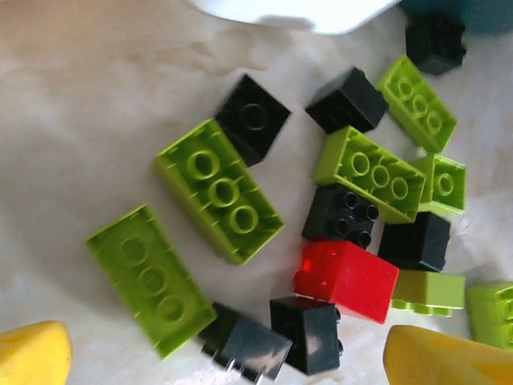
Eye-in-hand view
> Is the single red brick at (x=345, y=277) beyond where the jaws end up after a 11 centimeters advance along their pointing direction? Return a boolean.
false
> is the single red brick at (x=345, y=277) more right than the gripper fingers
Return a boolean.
true
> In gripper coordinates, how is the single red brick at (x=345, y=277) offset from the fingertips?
right: 5.9 centimeters, down: 3.1 centimeters and forward: 7.2 centimeters
